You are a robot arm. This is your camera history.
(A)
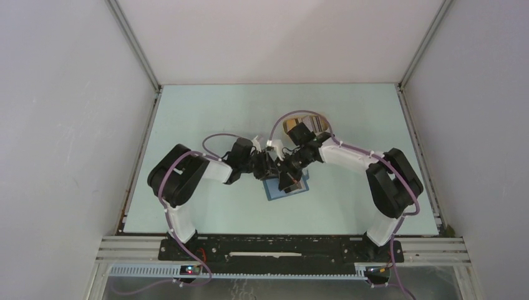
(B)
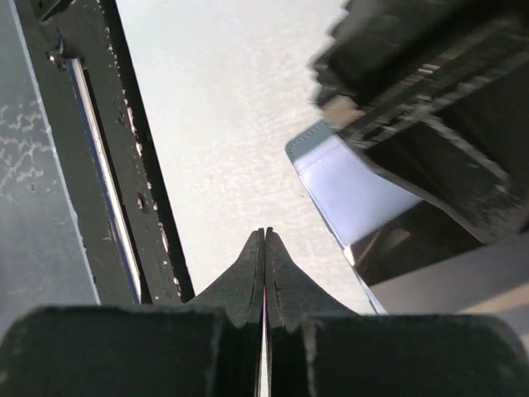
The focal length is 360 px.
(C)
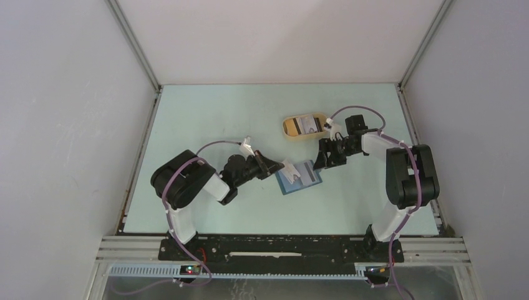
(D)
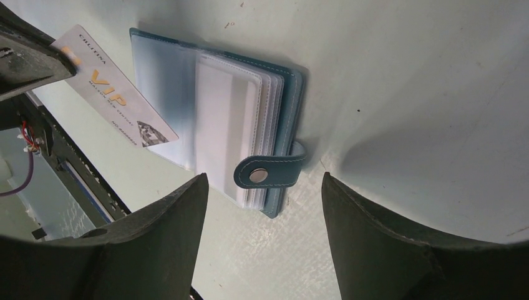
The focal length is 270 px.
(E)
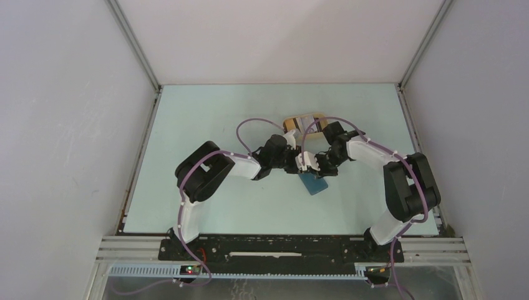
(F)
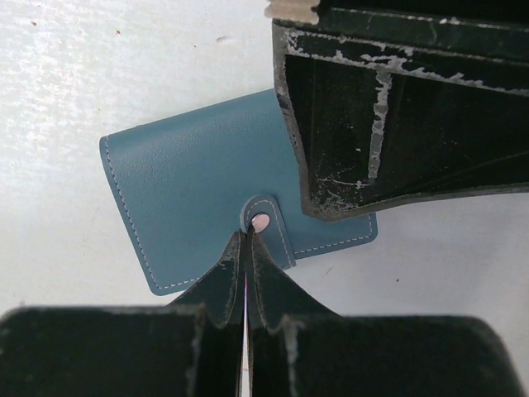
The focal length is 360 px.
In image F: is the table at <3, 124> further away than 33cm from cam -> no
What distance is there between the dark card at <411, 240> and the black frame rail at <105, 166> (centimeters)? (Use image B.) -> 25.9cm
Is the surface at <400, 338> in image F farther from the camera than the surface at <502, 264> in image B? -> no
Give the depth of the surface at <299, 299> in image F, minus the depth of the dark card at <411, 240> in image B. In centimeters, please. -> -9.2cm
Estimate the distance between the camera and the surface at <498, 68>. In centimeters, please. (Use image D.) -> 10.0cm
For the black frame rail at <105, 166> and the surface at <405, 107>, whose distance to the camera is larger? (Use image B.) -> the black frame rail at <105, 166>
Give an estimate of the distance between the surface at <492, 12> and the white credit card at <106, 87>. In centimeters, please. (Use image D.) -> 20.1cm
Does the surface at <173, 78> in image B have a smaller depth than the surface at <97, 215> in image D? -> yes
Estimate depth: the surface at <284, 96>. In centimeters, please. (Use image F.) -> 8.2cm
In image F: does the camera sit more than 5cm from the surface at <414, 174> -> yes
